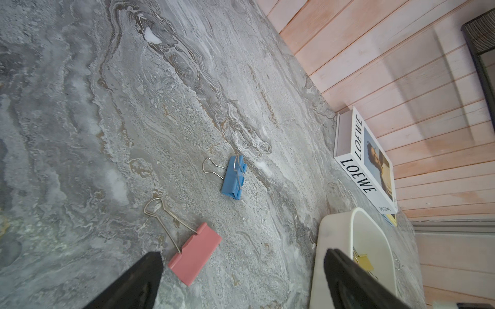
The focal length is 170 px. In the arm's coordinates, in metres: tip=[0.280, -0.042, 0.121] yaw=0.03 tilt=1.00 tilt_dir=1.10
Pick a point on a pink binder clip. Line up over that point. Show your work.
Pink binder clip: pixel (186, 264)
Where the gripper would land: (179, 243)
Error right in the image ≈ 0.005 m
Error up in the image ≈ -0.016 m
Image right, in the arm's axes = (cos(yaw), sin(yaw)) = (cos(0.03), sin(0.03)) = (1.000, 0.030)
Image up, in the arm's axes = (-sin(yaw), cos(yaw)) = (-0.030, 1.000)
Move = error right × image right + error up × image up = 0.005 × (1.000, 0.030) + (-0.016) × (-0.030, 1.000) = (0.005, -0.016) m
Target = tip + move = (0.280, -0.042) + (0.005, -0.016) = (0.285, -0.058) m
Length of the move = √(0.005² + (-0.016)²) = 0.017 m
Lined up already (within 0.02 m)? 0.017 < 0.02, so yes
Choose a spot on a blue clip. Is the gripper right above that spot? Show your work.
Blue clip: pixel (236, 169)
Where the gripper would land: (179, 243)
Error right in the image ≈ 0.055 m
Error up in the image ≈ 0.080 m
Image right, in the arm's axes = (cos(yaw), sin(yaw)) = (cos(0.03), sin(0.03)) = (1.000, 0.030)
Image up, in the arm's axes = (-sin(yaw), cos(yaw)) = (-0.030, 1.000)
Move = error right × image right + error up × image up = 0.055 × (1.000, 0.030) + 0.080 × (-0.030, 1.000) = (0.053, 0.082) m
Target = tip + move = (0.280, -0.042) + (0.053, 0.082) = (0.333, 0.040) m
Length of the move = √(0.053² + 0.082²) = 0.098 m
Lined up (within 0.02 m)? 0.098 ≥ 0.02, so no
